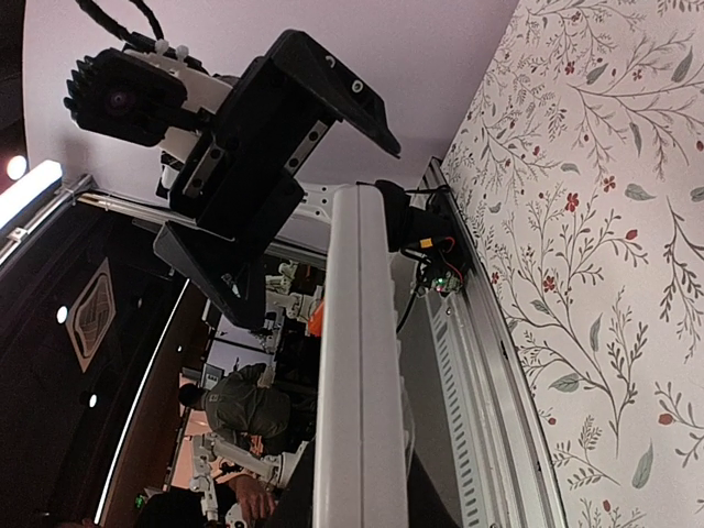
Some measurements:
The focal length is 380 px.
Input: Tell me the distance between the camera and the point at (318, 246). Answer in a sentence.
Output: That's 82.7cm.
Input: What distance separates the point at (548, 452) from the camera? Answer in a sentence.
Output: Its depth is about 24.2cm.
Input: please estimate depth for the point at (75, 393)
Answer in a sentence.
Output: The camera is 311.1cm from the point at (75, 393).
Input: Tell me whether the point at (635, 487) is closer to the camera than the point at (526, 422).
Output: Yes.
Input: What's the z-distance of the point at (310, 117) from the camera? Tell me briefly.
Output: Somewhere near 20.2cm.
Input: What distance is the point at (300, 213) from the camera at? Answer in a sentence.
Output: It's 50.7cm away.
